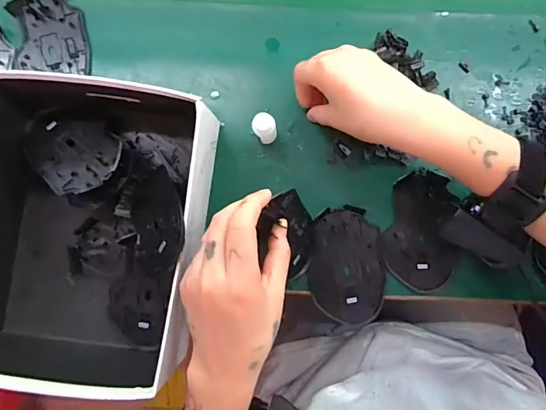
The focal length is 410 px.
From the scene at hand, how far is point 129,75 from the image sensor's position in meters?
0.422

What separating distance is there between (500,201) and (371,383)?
20.4 centimetres

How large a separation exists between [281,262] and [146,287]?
0.156m

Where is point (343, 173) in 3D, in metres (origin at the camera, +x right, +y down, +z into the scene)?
(0.073, -0.032, 0.412)

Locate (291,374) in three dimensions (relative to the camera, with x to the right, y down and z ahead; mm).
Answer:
(25, 210, 523)

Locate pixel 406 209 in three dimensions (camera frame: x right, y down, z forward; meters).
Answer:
(0.137, 0.004, 0.407)

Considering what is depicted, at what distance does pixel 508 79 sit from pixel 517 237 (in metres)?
0.181

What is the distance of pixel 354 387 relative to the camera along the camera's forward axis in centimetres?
38.6

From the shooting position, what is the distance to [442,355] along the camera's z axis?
45.2 centimetres

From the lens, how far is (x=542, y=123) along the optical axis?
39.6 cm

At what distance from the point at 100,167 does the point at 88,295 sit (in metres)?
0.134

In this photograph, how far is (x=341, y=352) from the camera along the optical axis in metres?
0.470

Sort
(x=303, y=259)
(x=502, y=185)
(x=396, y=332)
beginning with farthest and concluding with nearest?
(x=396, y=332) > (x=303, y=259) > (x=502, y=185)

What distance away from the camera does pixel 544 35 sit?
1.320 ft

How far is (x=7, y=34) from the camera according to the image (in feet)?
1.421

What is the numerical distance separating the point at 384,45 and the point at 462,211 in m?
0.190

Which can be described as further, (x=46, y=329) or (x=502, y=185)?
(x=46, y=329)

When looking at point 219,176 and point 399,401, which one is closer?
point 399,401

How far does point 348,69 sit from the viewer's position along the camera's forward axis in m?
0.324

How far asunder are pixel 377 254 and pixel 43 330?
341 mm

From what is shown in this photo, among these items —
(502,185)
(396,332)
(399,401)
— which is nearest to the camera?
(502,185)

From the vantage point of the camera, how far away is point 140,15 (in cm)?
43.3

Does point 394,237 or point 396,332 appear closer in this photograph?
point 394,237
